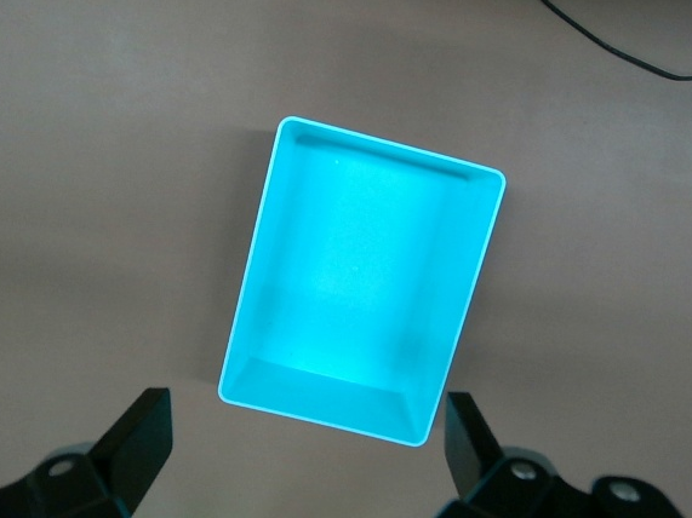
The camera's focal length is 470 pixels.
How far does the hand have to reach forward to get level with the turquoise bin located at [373, 226], in cm? A rough figure will do. Write numbers in words.
Answer: forty-three centimetres
The turquoise bin located at [373, 226] — how much sideways and how much up or down to line up, in cm? A rough figure will do. Write numbers in words.
Answer: right five centimetres and up one centimetre
